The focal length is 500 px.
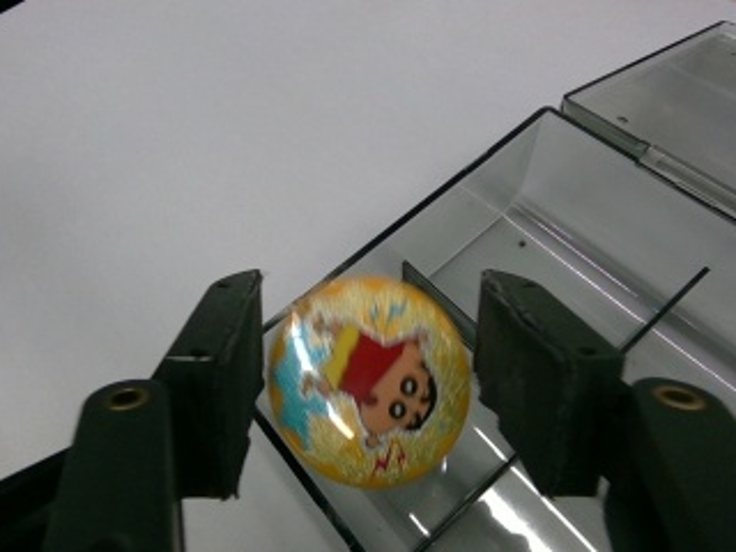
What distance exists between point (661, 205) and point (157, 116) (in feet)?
0.69

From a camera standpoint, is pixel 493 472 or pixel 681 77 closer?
pixel 493 472

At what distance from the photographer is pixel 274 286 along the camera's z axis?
0.18m

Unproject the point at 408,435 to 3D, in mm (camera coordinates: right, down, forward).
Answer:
(7, 27, 84)

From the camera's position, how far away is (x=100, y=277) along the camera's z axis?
19.0cm

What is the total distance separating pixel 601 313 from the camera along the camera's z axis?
0.545 feet

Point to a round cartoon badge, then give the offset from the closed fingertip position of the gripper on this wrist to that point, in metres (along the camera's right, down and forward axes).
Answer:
(371, 392), offset (0.001, 0.013, -0.028)

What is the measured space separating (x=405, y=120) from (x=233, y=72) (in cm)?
9.4

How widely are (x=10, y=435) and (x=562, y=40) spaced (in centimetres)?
27.6

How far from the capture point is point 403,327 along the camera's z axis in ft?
0.30

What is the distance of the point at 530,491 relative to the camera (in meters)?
0.14

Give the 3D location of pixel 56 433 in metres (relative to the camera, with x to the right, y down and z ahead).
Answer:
(-0.105, 0.053, 0.160)

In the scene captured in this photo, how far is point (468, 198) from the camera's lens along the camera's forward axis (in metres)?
0.15

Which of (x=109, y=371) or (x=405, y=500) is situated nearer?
(x=405, y=500)

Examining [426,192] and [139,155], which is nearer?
[426,192]

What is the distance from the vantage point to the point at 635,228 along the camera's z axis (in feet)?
0.53

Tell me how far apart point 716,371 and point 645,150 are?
6.8 centimetres

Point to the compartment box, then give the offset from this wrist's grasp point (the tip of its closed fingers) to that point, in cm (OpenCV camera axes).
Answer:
[578, 217], offset (7.2, -2.7, 6.4)

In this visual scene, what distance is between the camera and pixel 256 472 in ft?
0.49
